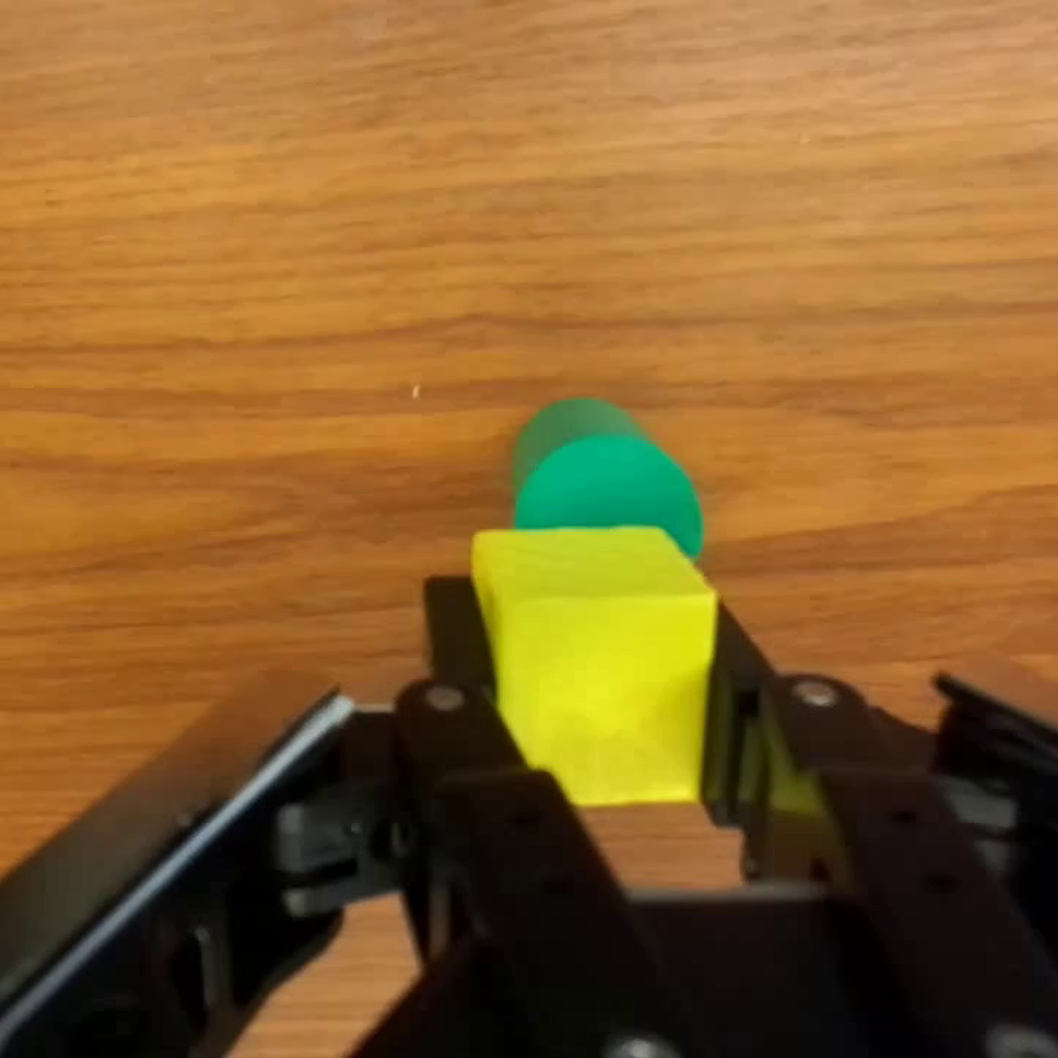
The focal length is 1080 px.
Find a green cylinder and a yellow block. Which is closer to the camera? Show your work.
Green cylinder: pixel (597, 479), depth: about 18.3 cm
Yellow block: pixel (597, 600), depth: about 14.5 cm
Depths: 14.5 < 18.3
Closer: yellow block
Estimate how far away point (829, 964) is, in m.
0.089
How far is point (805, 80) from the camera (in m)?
0.218
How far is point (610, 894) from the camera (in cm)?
8.8
